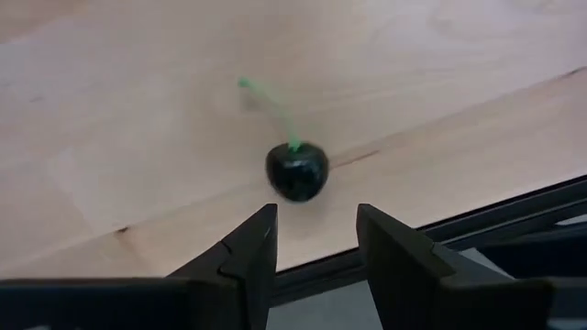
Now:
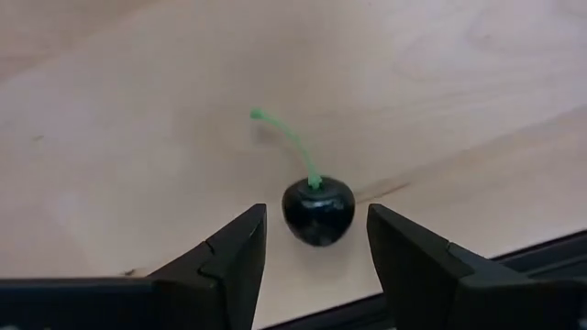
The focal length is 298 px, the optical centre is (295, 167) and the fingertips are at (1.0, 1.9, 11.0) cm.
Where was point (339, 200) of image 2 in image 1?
[315, 162]
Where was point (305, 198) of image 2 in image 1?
[285, 159]
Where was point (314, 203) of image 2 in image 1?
[292, 163]
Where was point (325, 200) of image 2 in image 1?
[302, 161]
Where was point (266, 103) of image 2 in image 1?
[252, 73]
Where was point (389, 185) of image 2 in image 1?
[360, 152]
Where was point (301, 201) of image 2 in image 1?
[281, 162]
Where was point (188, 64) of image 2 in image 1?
[180, 34]
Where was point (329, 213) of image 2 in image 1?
[307, 172]
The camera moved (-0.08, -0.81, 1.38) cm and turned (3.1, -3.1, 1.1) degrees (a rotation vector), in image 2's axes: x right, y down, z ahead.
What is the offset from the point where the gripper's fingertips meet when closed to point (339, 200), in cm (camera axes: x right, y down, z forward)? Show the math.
Same point in image 1: (315, 162)
Lens distortion: small
Corrected for the turn = (315, 162) rotated by (-3.1, 3.1, -1.1) degrees = (331, 178)
Parallax in y = 178 - 200 = -22 px
Pixels from centre = 178 - 167 = 11 px
Depth = (focal length * move down - pixels from centre * move ahead) / parallax = (298 * (-0.81) - 11 * 1.38) / (-22) = (-241.38 - 15.18) / (-22) = -256.56 / (-22) = 11.7 cm
Right of the camera = (x - centre x) * depth / focal length = (339 - 295) * 11.7 / 298 = 1.7 cm
Down from the camera = (y - centre y) * depth / focal length = (200 - 167) * 11.7 / 298 = 1.3 cm
From the fingertips = (right, down, depth) - fingertips = (1.7, 1.3, 11.7) - (1.0, 1.9, 11.0) = (0.7, -0.6, 0.7) cm
Between the fingers? maybe
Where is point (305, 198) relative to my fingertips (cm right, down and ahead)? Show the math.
Same point in image 1: (285, 159)
Lens distortion: small
Corrected for the turn = (285, 159) rotated by (-3.1, 3.1, -1.1) degrees = (301, 175)
Parallax in y = 175 - 198 = -23 px
Pixels from centre = 175 - 167 = 8 px
Depth = (focal length * move down - pixels from centre * move ahead) / parallax = (298 * (-0.81) - 8 * 1.38) / (-23) = (-241.38 - 11.04) / (-23) = -252.42 / (-23) = 11.0 cm
Right of the camera = (x - centre x) * depth / focal length = (305 - 295) * 11.0 / 298 = 0.4 cm
Down from the camera = (y - centre y) * depth / focal length = (198 - 167) * 11.0 / 298 = 1.1 cm
From the fingertips = (right, down, depth) - fingertips = (0.4, 1.1, 11.0) - (1.0, 1.9, 11.0) = (-0.6, -0.8, 0.0) cm
Between the fingers? yes
